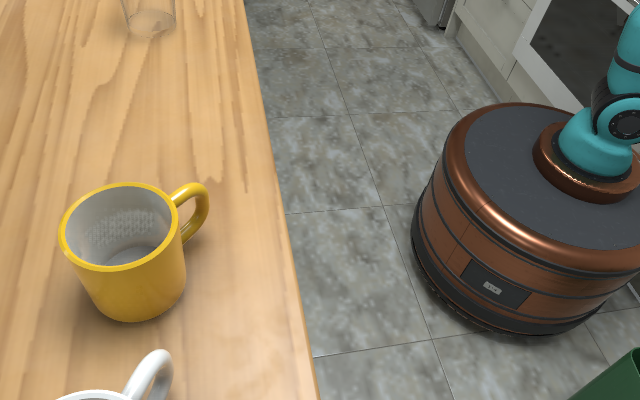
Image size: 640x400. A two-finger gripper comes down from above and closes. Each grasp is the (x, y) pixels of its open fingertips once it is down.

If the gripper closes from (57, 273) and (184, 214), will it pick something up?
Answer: Yes

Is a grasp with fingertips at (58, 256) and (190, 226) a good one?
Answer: Yes

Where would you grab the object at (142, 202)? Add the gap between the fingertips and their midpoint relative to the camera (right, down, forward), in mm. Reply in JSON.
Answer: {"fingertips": [[58, 273], [193, 228]], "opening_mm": 90, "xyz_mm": [-131, 34, 319]}

